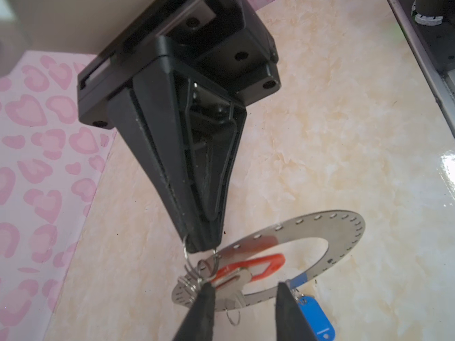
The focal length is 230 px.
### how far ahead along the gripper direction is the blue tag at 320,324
About 77 millimeters.

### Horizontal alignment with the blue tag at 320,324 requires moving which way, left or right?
Confirmed: right.

